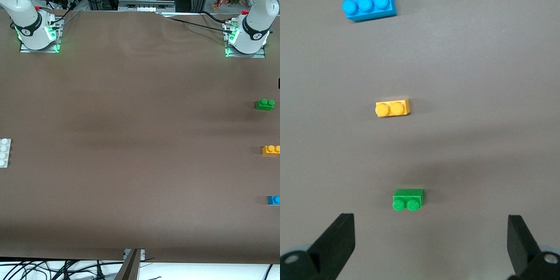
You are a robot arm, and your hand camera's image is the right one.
I'm curious how long the green two-stud brick near (408, 199) is.
Answer: ~6.8 cm
Judging from the image, how far is the blue three-stud brick near (368, 7) from the yellow block near (392, 108)?
Answer: ~20.1 cm
Camera-wise, the green two-stud brick near (408, 199) or the blue three-stud brick near (368, 7), which is closer?
Answer: the blue three-stud brick
Camera-to-yellow block near (392, 108) range?
Answer: ~53.5 cm
